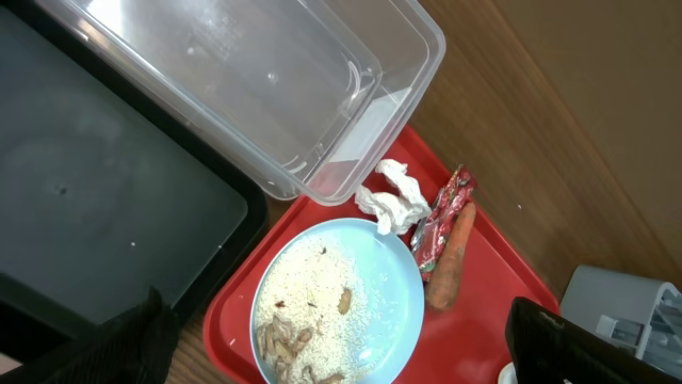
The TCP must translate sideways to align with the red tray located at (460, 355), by 0.144 m to the right.
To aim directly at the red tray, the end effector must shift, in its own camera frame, down.
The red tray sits 0.419 m from the camera.
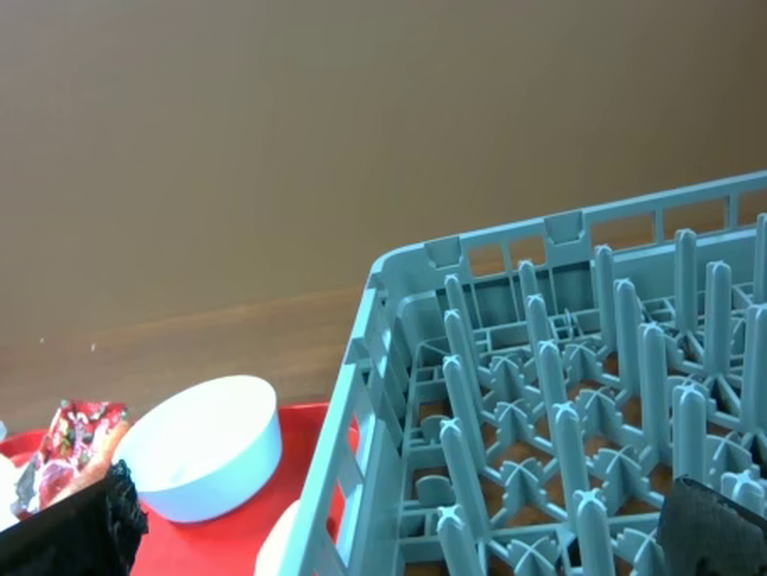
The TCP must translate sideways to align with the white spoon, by 0.080 m to the left.
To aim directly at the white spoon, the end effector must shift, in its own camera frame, down.
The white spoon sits 0.318 m from the camera.
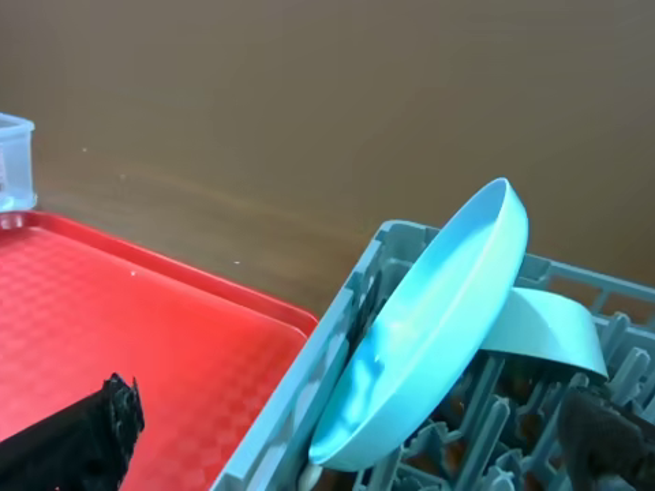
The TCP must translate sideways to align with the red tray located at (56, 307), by 0.261 m to the left.
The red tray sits 0.391 m from the camera.
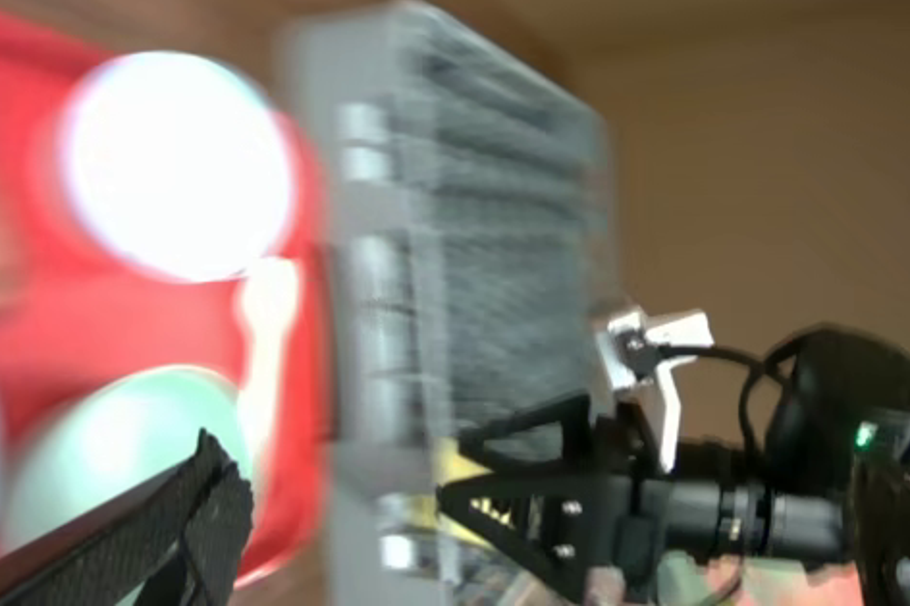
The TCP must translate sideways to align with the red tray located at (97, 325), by 0.231 m to the left.
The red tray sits 0.319 m from the camera.
